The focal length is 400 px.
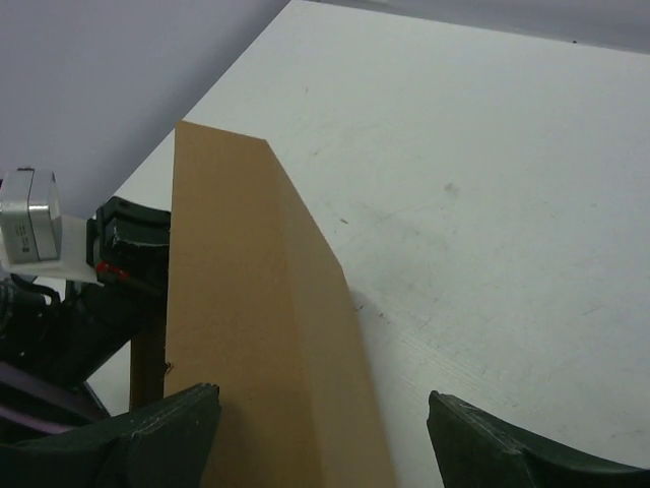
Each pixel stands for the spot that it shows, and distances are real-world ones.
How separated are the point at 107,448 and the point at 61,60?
2.267ft

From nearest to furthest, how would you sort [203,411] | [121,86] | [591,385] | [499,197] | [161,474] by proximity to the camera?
[161,474] < [203,411] < [591,385] < [499,197] < [121,86]

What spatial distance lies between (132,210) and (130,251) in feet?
0.094

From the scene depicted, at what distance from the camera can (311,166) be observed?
0.513 metres

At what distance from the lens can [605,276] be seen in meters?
0.355

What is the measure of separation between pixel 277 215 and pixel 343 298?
0.529 ft

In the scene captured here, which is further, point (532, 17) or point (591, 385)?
point (532, 17)

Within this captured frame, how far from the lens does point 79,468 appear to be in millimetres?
65

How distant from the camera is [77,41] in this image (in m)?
0.587

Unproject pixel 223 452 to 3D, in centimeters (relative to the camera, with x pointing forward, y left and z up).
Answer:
(13.8, 3.4, -7.3)

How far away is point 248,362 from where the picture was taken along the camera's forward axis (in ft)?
0.535

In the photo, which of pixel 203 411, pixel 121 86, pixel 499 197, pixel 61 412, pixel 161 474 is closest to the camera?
pixel 161 474

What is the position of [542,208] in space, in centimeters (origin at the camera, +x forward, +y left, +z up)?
(39.8, -22.0, 3.4)

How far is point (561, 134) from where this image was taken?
0.425m

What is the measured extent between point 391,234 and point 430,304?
89mm

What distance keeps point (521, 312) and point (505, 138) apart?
19.8cm

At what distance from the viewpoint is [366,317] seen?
0.408 metres

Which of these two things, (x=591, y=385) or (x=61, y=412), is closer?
(x=61, y=412)

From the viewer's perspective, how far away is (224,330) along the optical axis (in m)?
0.166

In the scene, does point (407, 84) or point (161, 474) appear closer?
point (161, 474)

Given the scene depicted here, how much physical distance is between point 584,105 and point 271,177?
384 millimetres

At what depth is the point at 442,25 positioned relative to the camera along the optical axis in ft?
1.787

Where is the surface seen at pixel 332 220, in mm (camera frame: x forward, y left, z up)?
(469, -11, 26)
